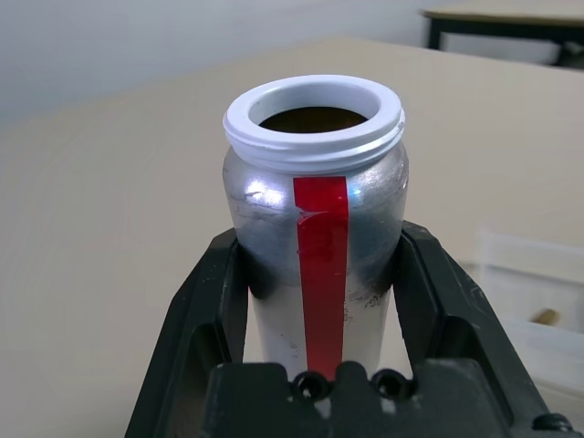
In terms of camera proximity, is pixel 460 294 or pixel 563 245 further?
pixel 563 245

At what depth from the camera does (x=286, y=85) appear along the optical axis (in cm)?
10.2

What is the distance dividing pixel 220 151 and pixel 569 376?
427mm

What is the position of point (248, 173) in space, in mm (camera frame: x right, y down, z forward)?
(-11, -11, 86)

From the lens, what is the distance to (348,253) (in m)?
0.090

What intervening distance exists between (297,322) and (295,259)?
0.085ft

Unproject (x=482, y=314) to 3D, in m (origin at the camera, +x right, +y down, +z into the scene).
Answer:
(0.041, 0.021, 0.077)

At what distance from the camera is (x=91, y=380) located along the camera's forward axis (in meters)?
0.237

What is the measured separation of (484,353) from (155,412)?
0.062m

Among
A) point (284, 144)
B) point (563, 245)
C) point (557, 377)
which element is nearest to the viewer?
point (284, 144)

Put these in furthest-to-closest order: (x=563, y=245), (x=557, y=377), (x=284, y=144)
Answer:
(x=563, y=245) > (x=557, y=377) > (x=284, y=144)

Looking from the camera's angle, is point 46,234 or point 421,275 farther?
point 46,234

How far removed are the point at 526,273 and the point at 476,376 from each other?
26.9 centimetres

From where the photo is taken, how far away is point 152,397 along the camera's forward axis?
0.213 ft

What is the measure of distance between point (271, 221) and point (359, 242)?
0.074ft

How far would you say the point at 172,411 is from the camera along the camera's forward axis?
62 millimetres

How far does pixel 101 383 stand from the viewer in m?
0.235

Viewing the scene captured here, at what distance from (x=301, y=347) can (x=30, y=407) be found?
0.217 meters

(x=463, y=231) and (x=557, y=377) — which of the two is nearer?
(x=557, y=377)

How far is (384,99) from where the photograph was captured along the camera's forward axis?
0.297 ft

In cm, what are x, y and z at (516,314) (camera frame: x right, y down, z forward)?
(15.7, 6.7, 25.3)

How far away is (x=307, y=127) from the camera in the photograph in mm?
109

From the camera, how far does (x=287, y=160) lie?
0.259ft
